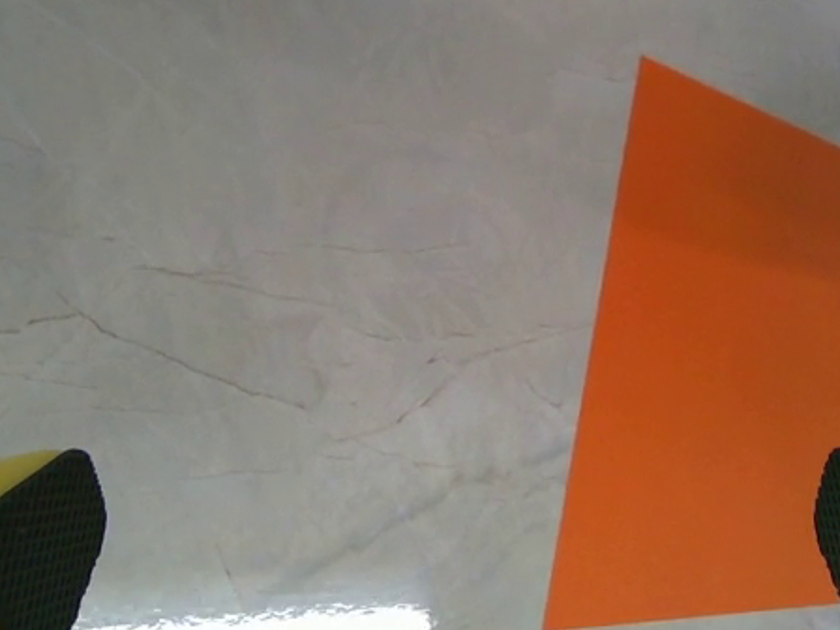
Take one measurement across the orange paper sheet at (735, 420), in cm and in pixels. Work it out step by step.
Physical size ≈ 18.8 cm
Edge pixels: (702, 613), (786, 124)
Size in the image = sqrt((786 - 702)^2 + (613 - 124)^2) = 496 px
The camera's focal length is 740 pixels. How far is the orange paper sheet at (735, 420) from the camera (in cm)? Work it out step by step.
Distance = focal length * physical size / size in the image = 740 * 18.8 / 496 = 28.0 cm
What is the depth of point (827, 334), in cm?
30.7
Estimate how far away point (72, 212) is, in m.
0.162
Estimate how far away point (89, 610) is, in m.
0.170
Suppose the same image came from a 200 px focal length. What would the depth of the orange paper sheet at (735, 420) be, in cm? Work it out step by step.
Distance = focal length * physical size / size in the image = 200 * 18.8 / 496 = 7.6 cm
